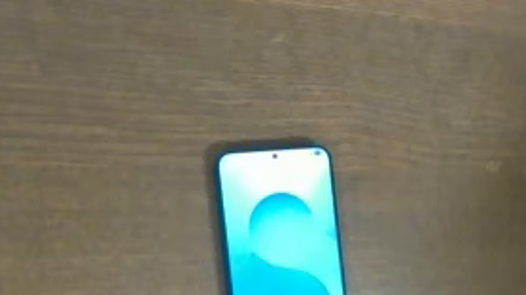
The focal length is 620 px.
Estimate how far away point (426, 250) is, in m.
0.429
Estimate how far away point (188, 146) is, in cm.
37.3
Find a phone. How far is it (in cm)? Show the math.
Pixel: (279, 214)
Edge pixels: (230, 281), (341, 270)
Size in the image = sqrt((341 - 230)^2 + (281 - 270)^2) = 112 px
Physical size ≈ 7.2 cm
Distance = focal length * physical size / size in the image = 620 * 7.2 / 112 = 39.9 cm
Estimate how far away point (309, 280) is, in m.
0.387
